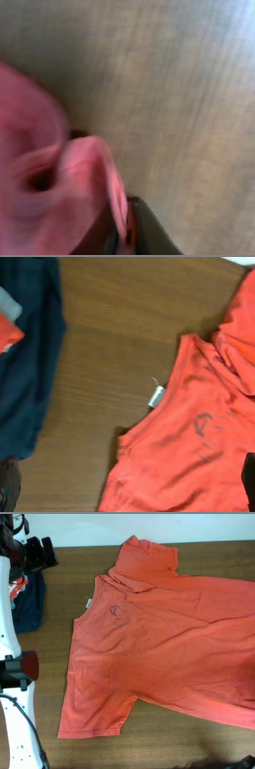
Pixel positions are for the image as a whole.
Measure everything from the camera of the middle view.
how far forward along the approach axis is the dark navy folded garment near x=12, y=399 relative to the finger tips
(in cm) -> 14.6 centimeters
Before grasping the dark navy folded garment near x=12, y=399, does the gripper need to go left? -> yep
